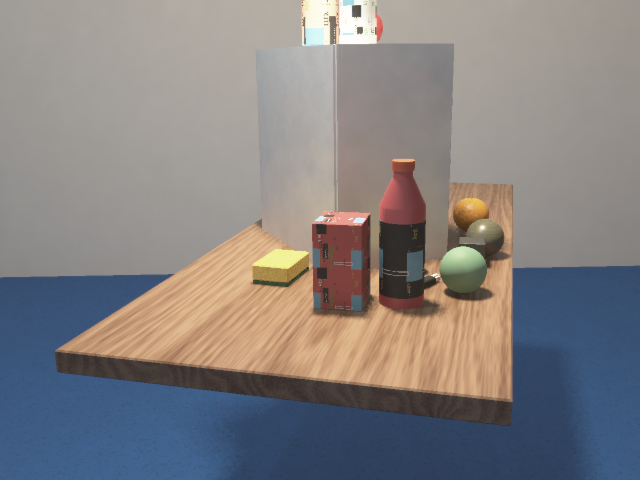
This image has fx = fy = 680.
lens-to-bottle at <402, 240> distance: 90 cm
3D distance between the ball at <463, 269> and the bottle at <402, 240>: 11 cm
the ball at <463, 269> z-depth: 95 cm
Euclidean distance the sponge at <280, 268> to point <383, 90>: 31 cm
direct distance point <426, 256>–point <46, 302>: 257 cm
